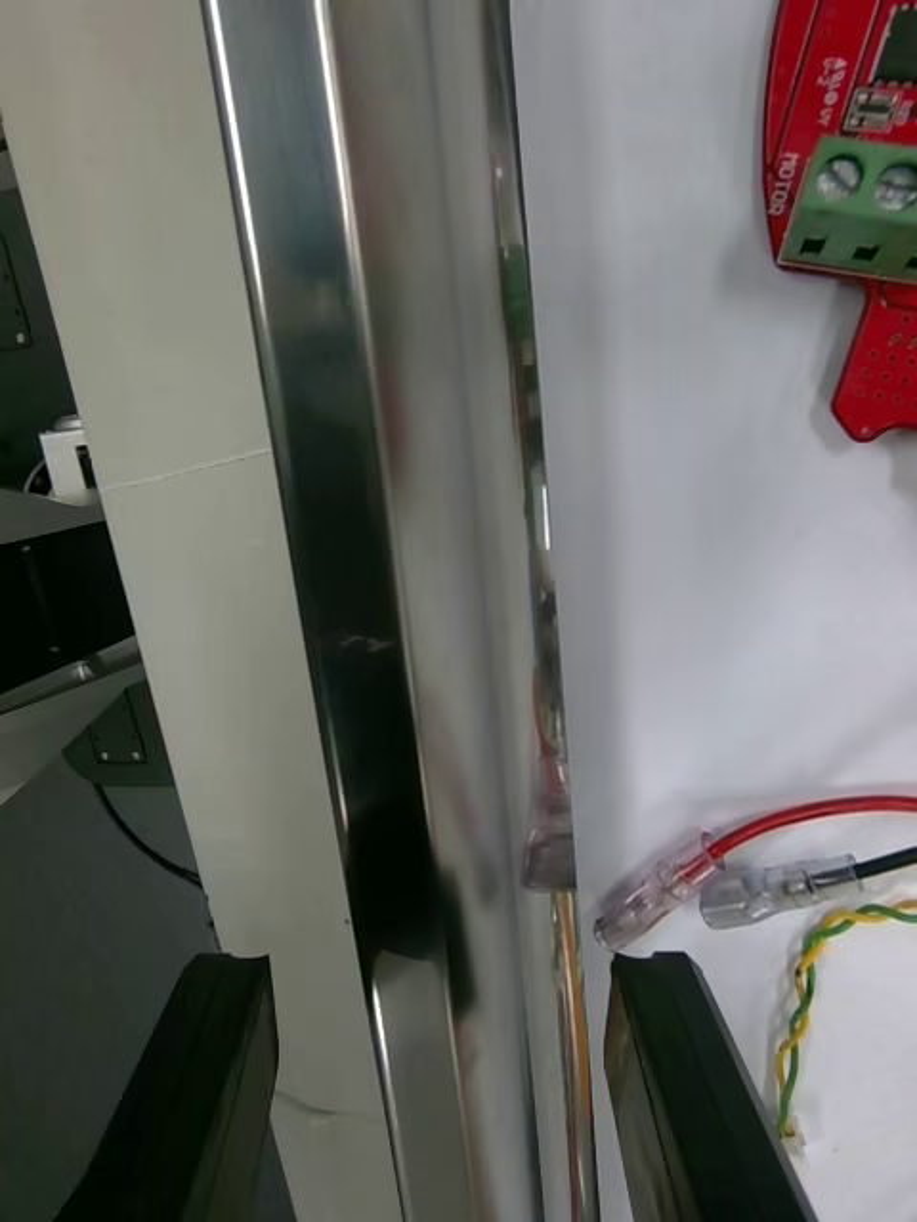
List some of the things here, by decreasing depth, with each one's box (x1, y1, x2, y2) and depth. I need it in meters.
1. yellow green twisted wire: [776, 899, 917, 1138]; 0.120 m
2. red wire: [709, 794, 917, 861]; 0.109 m
3. red circuit board: [764, 0, 917, 441]; 0.077 m

